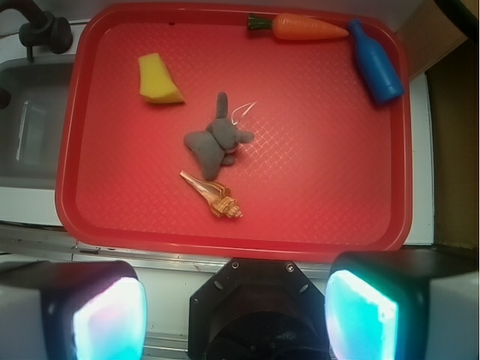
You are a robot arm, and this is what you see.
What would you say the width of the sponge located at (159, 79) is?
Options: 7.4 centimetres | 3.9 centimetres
3.9 centimetres
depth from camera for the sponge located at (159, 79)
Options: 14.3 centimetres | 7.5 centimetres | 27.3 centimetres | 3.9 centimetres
27.3 centimetres
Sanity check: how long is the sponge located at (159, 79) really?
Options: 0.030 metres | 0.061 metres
0.061 metres
